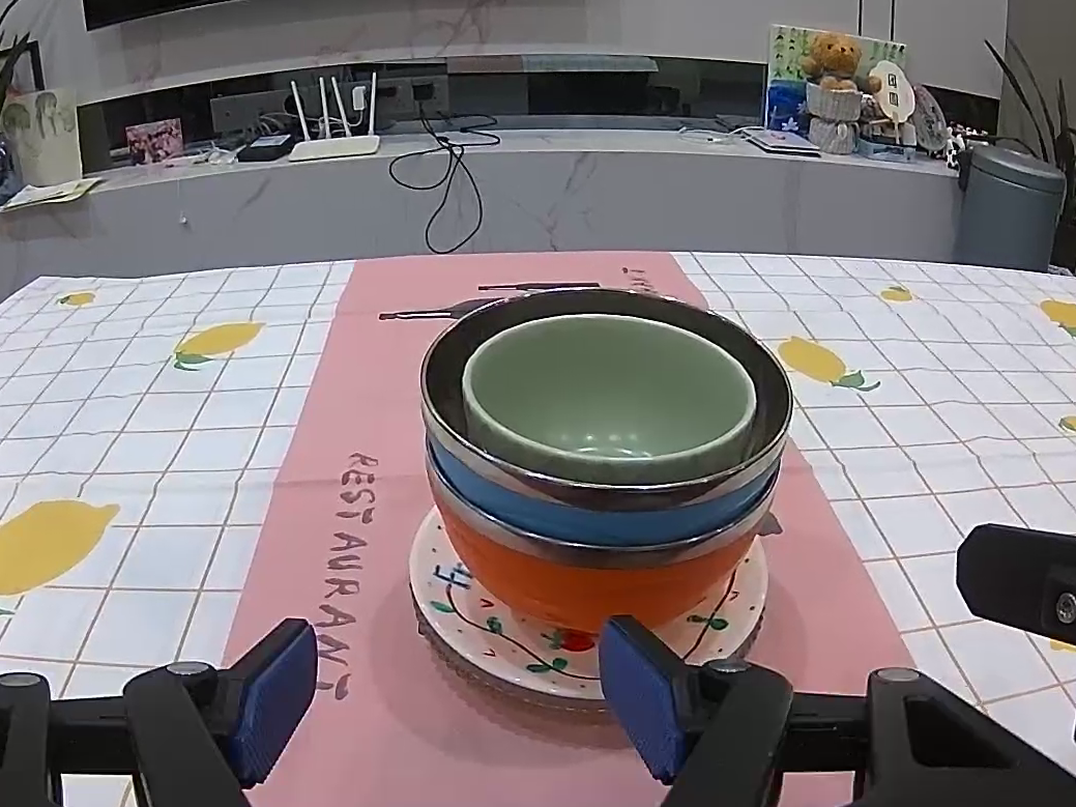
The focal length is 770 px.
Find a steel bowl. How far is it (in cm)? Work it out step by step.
Position in the image: (444, 363)
Endpoints: (422, 395), (791, 404)
Apparent span = √((791 − 422)² + (404 − 395)²) = 369 px
Real span ≈ 11.9 cm
Distance = focal length × real span ÷ apparent span = 770 × 11.9 ÷ 369 = 24.8 cm
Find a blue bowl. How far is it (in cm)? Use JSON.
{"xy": [543, 517], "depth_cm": 21.8}
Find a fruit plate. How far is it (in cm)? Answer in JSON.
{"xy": [543, 662], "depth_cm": 26.6}
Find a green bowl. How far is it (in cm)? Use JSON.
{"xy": [565, 396], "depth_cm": 26.7}
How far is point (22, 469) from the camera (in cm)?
42.6
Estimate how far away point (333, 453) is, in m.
0.424
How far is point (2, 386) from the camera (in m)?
0.528
